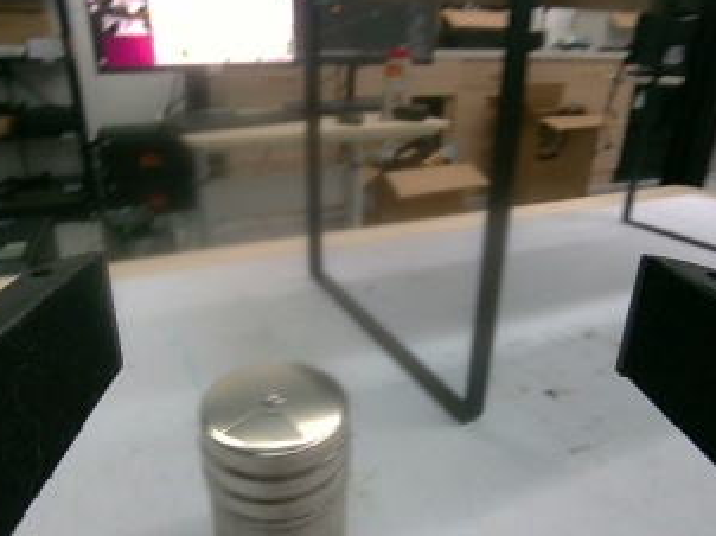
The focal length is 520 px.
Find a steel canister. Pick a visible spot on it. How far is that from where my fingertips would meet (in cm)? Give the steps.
Where the fingertips would meet: pixel (360, 286), depth ≈ 11.4 cm
Steel canister: pixel (276, 435), depth ≈ 12.9 cm
Ahead = object depth - fingertip depth = 12.9 - 11.4 = 1.5 cm
Right of the fingertips ≈ -2.0 cm
Down from the fingertips ≈ 3.8 cm
Total distance = sqrt(ahead^2 + right^2 + down^2) = sqrt(1.5^2 + (-2.0)^2 + 3.8^2) = 4.5 cm
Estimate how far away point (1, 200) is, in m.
2.561
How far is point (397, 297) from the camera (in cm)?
37.9
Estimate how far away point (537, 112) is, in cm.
275.6
